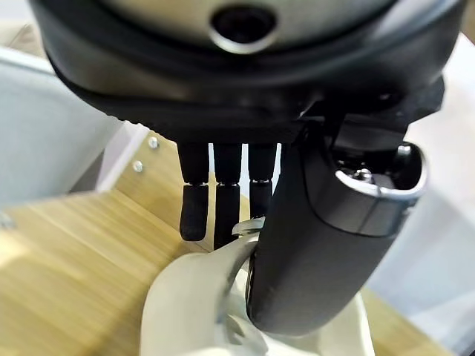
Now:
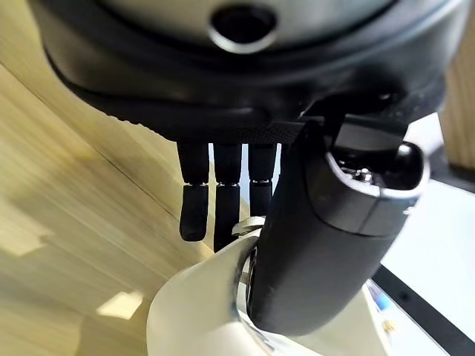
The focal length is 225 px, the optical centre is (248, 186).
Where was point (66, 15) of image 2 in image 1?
on the gripper
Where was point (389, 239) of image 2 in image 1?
on the gripper
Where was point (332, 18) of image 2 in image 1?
on the gripper
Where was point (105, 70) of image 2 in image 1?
on the gripper
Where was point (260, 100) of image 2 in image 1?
on the gripper
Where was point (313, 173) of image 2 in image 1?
on the gripper
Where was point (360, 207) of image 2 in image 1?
on the gripper
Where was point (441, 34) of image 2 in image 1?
on the gripper
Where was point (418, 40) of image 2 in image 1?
on the gripper
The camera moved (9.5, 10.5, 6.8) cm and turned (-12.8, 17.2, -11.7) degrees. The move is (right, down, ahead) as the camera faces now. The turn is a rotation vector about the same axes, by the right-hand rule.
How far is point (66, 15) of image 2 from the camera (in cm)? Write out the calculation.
Same point in image 1: it moves with the camera, so can't triangulate
Estimated depth ≈ 3.9 cm
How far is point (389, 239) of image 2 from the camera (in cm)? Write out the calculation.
Same point in image 1: it moves with the camera, so can't triangulate
Estimated depth ≈ 5.7 cm
